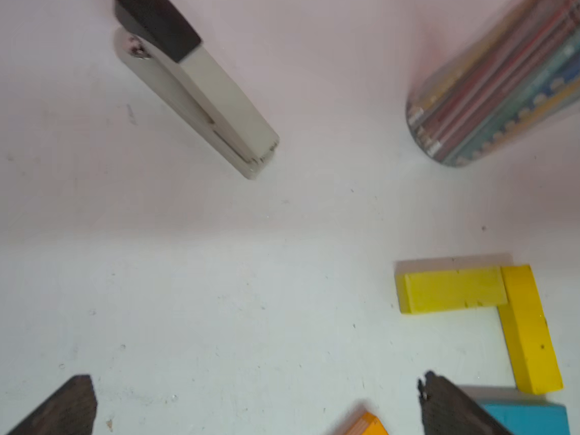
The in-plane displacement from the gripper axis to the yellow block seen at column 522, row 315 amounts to 0.210 m right and 0.107 m down.
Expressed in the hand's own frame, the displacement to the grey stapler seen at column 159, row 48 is 0.063 m left, 0.072 m up and 0.180 m forward.
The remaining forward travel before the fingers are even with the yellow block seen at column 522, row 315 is 0.140 m.
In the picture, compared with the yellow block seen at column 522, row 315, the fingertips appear lower.
